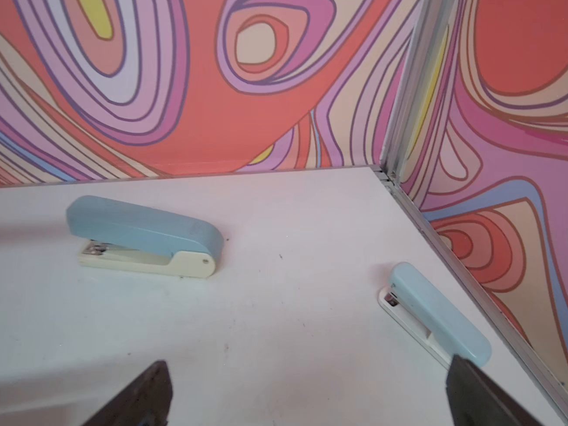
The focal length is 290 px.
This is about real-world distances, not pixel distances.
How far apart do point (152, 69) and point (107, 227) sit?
0.231 m

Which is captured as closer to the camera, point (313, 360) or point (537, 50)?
point (313, 360)

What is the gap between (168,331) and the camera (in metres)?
0.287

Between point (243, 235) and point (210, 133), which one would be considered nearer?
point (243, 235)

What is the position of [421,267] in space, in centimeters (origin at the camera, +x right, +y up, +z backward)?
(17.3, -6.4, -35.0)

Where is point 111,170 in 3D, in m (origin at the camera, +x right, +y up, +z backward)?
(-0.268, 0.063, -0.492)

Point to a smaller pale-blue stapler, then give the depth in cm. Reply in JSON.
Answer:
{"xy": [436, 315], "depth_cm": 25.3}

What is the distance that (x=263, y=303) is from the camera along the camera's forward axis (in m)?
0.311

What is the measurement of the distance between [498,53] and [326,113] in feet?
0.830

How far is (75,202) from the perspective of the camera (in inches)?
12.49

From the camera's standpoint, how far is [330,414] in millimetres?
235

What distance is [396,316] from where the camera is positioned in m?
0.292

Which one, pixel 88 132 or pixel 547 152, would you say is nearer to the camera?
pixel 547 152

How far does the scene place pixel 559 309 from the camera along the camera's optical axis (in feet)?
0.935

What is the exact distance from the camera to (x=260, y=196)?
44.7 cm

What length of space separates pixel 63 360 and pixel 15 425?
44 mm

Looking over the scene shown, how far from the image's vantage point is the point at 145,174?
0.504 m

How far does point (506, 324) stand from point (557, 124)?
21.9 cm
